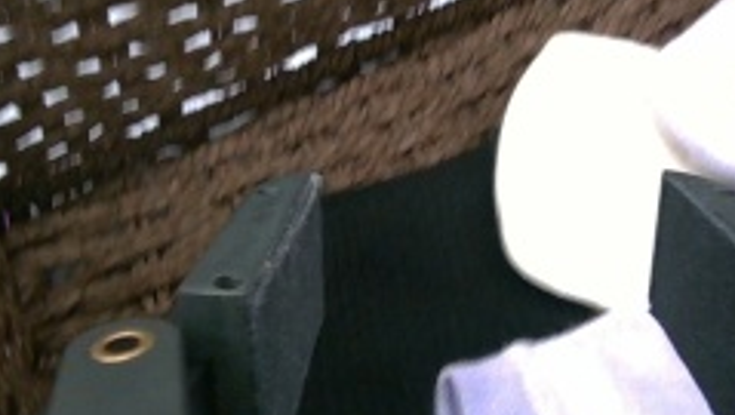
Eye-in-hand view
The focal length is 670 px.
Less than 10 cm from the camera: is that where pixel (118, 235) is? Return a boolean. false
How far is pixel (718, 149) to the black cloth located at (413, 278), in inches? It's about 3 in.
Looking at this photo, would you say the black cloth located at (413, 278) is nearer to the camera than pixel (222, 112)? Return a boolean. true
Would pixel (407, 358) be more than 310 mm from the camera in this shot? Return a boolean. false
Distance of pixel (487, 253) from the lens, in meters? Somewhere near 0.16 m.
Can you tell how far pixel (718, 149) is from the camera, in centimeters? It's 15 cm away.
